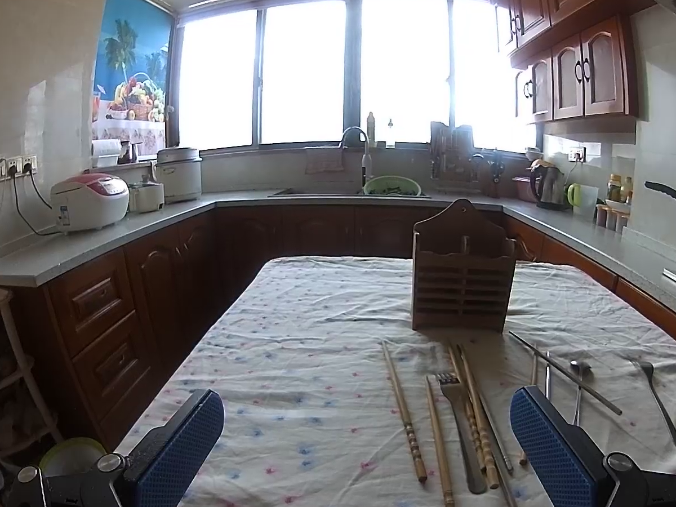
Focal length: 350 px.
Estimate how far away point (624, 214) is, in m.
1.034
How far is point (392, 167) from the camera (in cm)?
201.5
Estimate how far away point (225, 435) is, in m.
0.290
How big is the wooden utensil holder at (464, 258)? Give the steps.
Physical size ≈ 19.2 cm
Opposite edges: (462, 327), (465, 199)
Size in the image = √((465 − 462)² + (327 − 199)²) = 128 px
